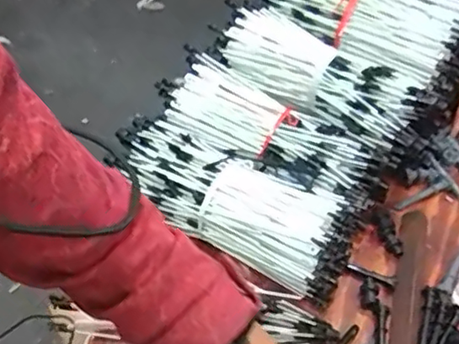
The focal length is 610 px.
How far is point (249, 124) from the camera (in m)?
0.76
